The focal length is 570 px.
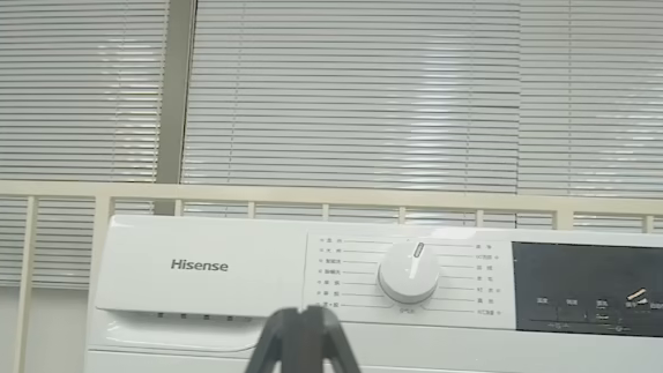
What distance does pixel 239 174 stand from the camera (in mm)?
1538

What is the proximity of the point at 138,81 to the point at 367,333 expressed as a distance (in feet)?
4.415

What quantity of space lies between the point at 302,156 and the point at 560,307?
110.8 centimetres

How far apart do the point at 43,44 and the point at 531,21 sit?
1.393 metres

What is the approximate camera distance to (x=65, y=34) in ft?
5.540

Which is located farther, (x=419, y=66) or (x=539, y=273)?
(x=419, y=66)

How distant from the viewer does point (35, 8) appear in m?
1.722

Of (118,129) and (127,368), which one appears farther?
(118,129)

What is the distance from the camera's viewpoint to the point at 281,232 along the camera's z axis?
0.534 metres

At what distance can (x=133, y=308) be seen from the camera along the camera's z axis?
509mm

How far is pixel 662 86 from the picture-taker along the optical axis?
1526 mm

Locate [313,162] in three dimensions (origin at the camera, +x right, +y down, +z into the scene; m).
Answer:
(-0.048, -0.059, 1.545)

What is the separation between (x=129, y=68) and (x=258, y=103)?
15.45 inches

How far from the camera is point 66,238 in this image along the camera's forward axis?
1391 millimetres

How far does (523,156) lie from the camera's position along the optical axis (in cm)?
151.0

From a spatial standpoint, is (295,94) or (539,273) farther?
(295,94)

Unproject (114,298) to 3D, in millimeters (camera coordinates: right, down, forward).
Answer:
(-205, 107, 512)

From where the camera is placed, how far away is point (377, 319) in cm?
49.8

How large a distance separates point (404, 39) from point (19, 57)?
1126mm

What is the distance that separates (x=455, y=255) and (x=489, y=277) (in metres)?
0.036

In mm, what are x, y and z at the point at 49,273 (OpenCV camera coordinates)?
(-715, 219, 1363)
